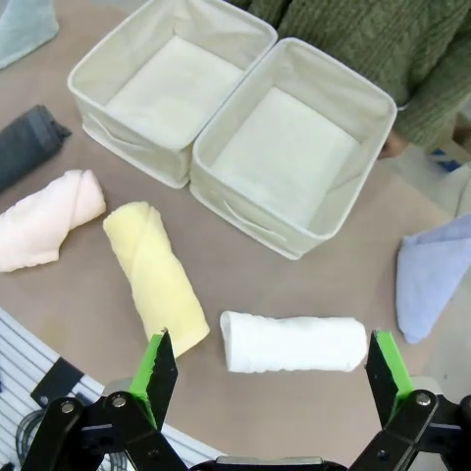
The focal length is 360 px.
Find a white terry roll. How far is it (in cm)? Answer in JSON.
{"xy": [261, 343], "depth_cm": 47.2}
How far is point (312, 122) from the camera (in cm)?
63.7
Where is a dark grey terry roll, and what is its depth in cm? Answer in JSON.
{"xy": [32, 137], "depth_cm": 45.7}
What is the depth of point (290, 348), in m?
0.483
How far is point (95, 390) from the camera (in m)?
0.599
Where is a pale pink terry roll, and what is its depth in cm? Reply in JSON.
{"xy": [24, 235], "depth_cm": 42.7}
